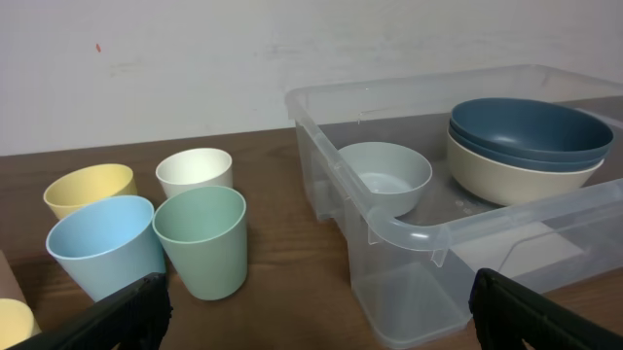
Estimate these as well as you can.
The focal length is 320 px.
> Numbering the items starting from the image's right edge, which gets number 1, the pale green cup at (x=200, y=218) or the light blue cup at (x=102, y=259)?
The pale green cup.
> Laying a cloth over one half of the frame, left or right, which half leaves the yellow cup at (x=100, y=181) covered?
Left.
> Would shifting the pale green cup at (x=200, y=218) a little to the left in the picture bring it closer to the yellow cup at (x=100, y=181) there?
Yes.
